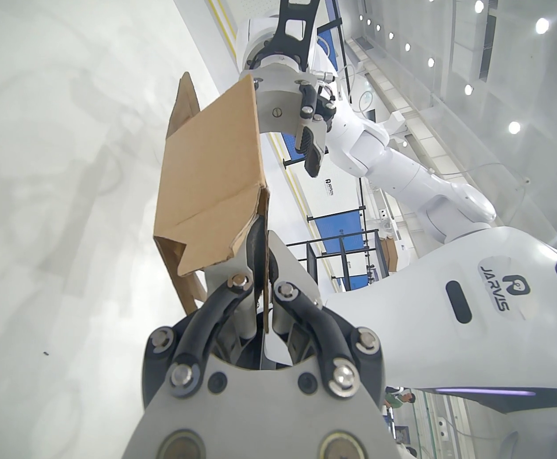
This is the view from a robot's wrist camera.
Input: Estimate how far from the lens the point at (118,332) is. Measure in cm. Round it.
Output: 21 centimetres
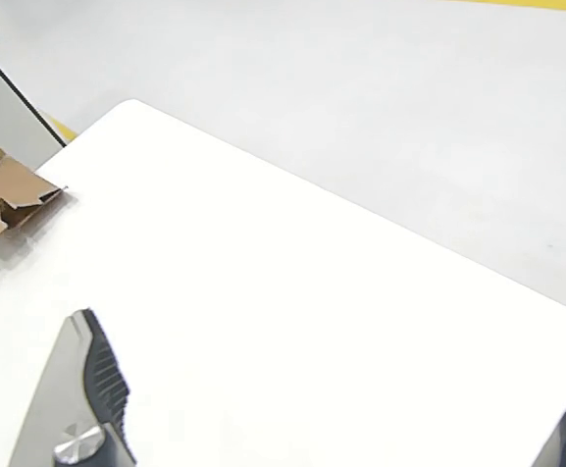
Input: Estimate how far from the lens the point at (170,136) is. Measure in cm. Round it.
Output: 67 centimetres
